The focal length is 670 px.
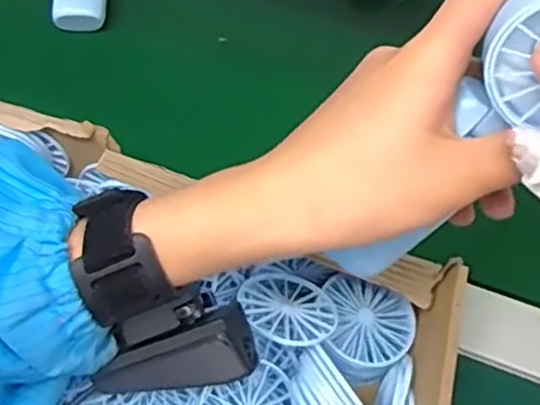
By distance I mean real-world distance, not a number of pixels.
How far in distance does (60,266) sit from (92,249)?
14 mm

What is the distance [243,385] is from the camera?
34.1 centimetres

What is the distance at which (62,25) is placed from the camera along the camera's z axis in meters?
0.47

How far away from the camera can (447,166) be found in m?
0.25

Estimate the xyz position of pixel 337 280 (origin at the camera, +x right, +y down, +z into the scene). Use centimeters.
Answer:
(3.5, 4.1, 38.8)

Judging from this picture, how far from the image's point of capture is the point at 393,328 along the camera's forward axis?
38.1 cm

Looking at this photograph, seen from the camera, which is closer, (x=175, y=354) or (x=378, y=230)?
(x=378, y=230)

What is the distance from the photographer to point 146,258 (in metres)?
0.26

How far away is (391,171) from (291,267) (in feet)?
0.47

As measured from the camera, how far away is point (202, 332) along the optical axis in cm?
28.2

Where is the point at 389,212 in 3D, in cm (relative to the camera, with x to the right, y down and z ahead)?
(4.1, 0.3, 25.4)

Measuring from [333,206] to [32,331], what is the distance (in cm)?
12.4

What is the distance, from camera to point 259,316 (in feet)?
1.16

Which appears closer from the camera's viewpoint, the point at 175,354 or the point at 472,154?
the point at 472,154

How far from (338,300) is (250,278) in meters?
0.05

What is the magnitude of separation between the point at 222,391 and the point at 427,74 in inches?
7.14

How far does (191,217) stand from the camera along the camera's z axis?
26.0cm

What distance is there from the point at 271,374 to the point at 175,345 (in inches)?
2.94

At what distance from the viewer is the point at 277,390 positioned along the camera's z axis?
348 millimetres

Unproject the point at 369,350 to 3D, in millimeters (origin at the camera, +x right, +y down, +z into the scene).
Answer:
(48, 74, 373)
